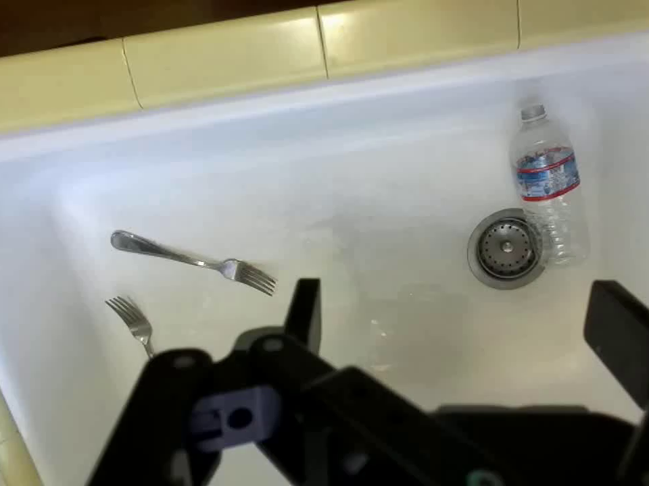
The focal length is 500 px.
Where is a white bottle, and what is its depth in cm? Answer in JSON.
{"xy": [541, 150], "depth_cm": 57.1}
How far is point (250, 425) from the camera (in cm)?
11.5
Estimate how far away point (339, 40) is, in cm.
40.7
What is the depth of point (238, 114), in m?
0.430
